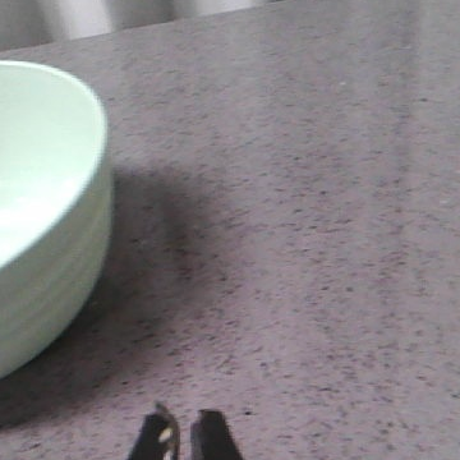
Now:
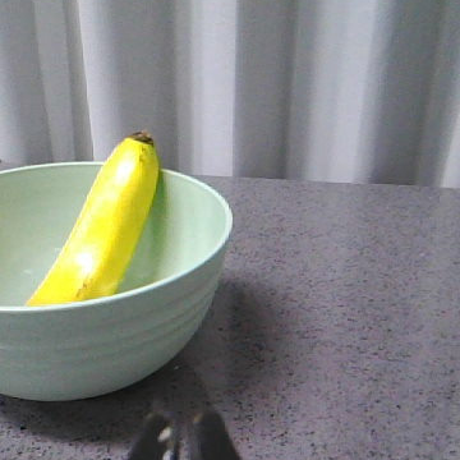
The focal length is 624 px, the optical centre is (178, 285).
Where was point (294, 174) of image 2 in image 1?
[183, 10]
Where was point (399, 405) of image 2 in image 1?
[349, 287]
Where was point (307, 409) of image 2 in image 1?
[249, 320]
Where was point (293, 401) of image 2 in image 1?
[232, 314]
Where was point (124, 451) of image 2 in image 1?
[54, 431]
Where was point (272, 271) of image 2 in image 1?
[181, 148]
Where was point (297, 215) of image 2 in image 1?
[195, 65]
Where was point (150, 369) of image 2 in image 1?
[57, 332]
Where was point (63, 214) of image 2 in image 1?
out of view
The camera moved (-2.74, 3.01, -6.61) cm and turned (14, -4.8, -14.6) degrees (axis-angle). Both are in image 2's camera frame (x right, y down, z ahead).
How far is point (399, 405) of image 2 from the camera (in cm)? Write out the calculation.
In image 1: (349, 287)
Lens distortion: small
Corrected for the turn = (349, 287) rotated by (-14, 4.8, 14.6) degrees = (388, 497)
Disparity in y = 497 - 405 = 92 px
Pixels from centre = 497 - 285 = 212 px
Depth = (focal length · move down - pixels from centre · move ahead) / disparity = (624 · 3.01 - 212 · (-6.61)) / 92 = (1878.24 - (-1401.32)) / 92 = 3279.56 / 92 = 35.6 cm
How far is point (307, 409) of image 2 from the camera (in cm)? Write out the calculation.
In image 1: (249, 320)
Lens distortion: small
Corrected for the turn = (249, 320) rotated by (-14, 4.8, 14.6) degrees = (275, 503)
Disparity in y = 503 - 409 = 94 px
Pixels from centre = 503 - 285 = 218 px
Depth = (focal length · move down - pixels from centre · move ahead) / disparity = (624 · 3.01 - 218 · (-6.61)) / 94 = (1878.24 - (-1440.98)) / 94 = 3319.22 / 94 = 35.3 cm
